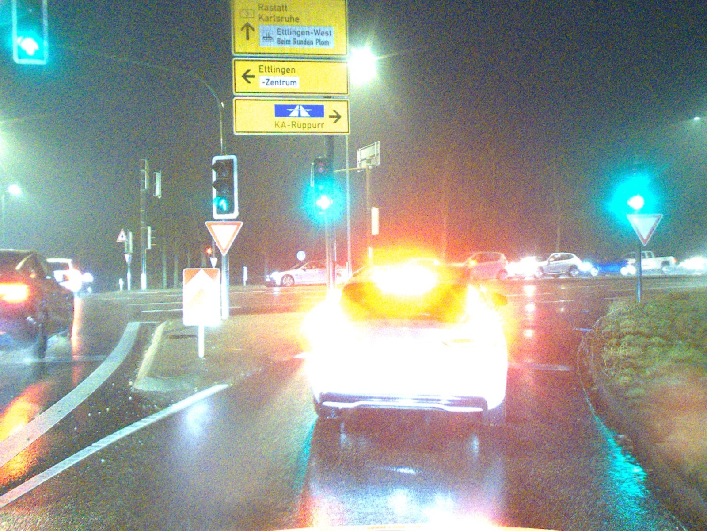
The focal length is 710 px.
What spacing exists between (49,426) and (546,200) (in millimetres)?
52729

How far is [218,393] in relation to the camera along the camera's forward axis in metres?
8.31

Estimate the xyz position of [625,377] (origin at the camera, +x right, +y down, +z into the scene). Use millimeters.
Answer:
(3110, 1215, 8021)

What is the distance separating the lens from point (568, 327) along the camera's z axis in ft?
50.2

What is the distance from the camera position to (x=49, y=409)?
24.3 ft

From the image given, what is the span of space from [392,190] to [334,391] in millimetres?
59006

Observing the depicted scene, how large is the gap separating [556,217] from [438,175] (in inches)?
417

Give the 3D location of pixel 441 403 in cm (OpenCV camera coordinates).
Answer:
(72, 108, 585)

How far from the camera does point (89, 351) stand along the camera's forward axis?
39.3ft

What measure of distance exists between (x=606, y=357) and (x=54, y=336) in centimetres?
932

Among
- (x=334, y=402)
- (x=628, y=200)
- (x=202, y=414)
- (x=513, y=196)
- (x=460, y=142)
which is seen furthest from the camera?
(x=513, y=196)

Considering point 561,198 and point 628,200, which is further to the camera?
point 561,198

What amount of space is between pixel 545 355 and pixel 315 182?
27508mm

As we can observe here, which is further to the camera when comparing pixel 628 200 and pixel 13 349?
pixel 628 200

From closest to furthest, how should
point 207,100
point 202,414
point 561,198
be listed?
point 202,414, point 207,100, point 561,198

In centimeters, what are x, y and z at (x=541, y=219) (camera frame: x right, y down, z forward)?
(1531, -355, 5744)

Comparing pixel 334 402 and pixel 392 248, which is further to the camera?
pixel 392 248

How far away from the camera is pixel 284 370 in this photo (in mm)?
9842

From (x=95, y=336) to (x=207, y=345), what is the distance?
12.6ft

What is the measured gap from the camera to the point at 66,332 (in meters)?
12.9

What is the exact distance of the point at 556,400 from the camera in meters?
7.73

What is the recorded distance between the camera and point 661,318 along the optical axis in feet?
48.3

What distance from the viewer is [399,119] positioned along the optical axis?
15546 millimetres
